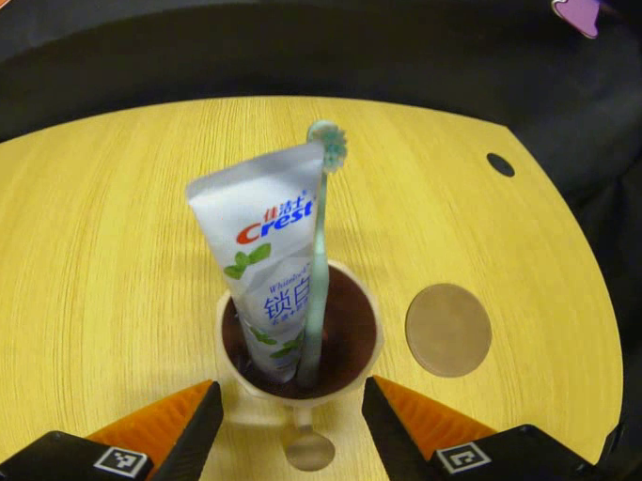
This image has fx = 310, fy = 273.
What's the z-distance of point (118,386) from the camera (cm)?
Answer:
Roughly 17 centimetres from the viewpoint.
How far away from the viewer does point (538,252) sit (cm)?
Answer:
That's 33 centimetres.
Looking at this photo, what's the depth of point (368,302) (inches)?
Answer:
6 inches.
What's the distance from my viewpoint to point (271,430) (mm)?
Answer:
About 176 millimetres from the camera.
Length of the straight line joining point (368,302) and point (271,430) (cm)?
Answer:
Estimated: 14 centimetres.
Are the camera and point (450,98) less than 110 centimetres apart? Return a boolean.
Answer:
true
